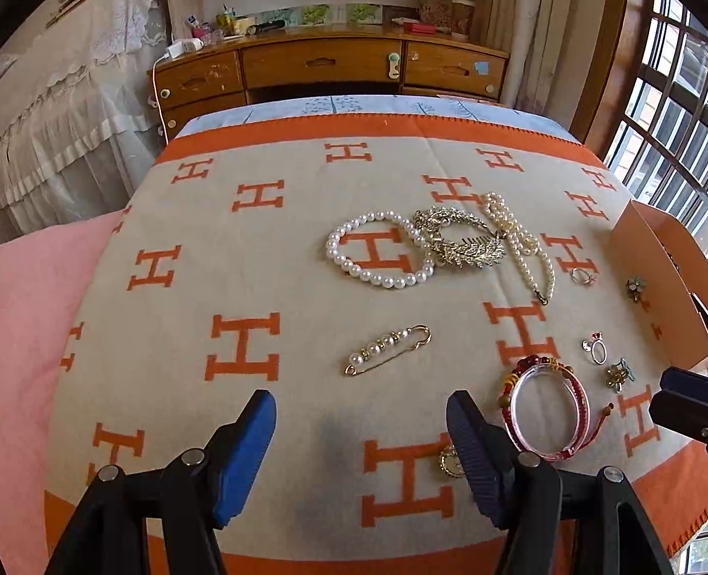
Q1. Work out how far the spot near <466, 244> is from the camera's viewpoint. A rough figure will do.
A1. 0.21 meters

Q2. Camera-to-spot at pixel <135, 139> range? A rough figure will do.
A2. 0.84 meters

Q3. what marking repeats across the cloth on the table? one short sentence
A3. Orange letter H shapes repeat across the cloth.

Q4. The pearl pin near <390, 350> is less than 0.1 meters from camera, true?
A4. no

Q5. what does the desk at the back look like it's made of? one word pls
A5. Wood

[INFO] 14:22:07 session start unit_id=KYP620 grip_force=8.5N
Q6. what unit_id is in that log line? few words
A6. unit_id is KYP620

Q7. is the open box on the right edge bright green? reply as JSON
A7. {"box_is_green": false, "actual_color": "pinkish orange"}

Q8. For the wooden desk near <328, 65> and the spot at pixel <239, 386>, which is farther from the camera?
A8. the wooden desk near <328, 65>

